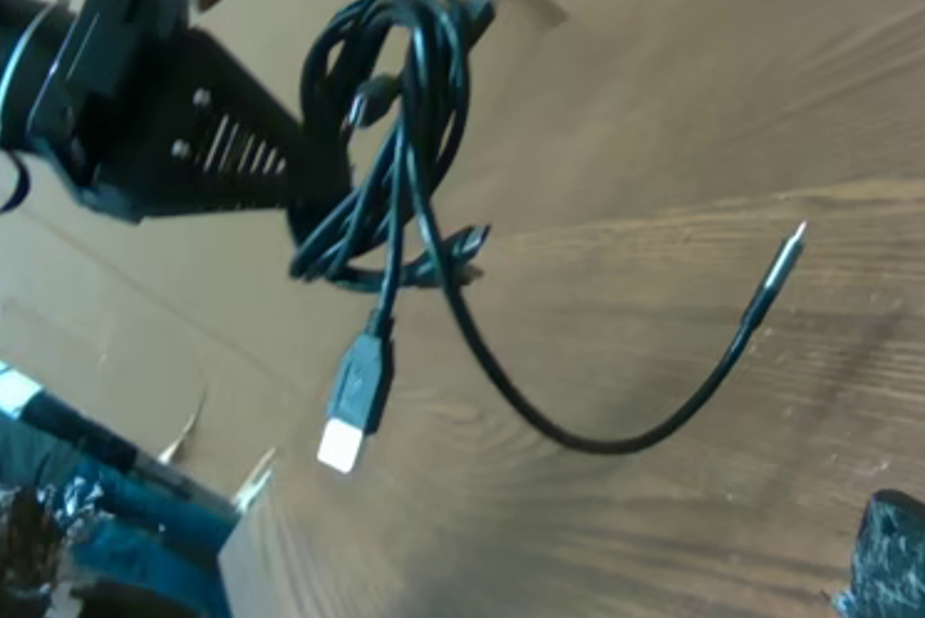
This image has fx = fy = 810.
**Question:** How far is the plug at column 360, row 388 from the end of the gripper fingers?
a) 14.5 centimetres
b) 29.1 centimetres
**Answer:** a

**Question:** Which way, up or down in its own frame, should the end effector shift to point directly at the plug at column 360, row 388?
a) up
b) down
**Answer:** b

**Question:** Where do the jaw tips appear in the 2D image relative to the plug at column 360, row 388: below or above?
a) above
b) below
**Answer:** b

